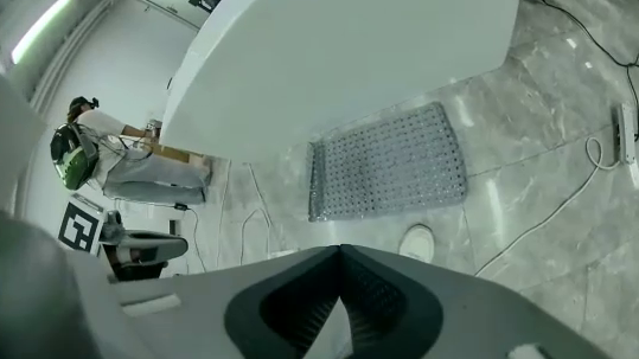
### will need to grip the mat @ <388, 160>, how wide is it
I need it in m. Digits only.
0.354

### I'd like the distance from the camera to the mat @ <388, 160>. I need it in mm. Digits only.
644

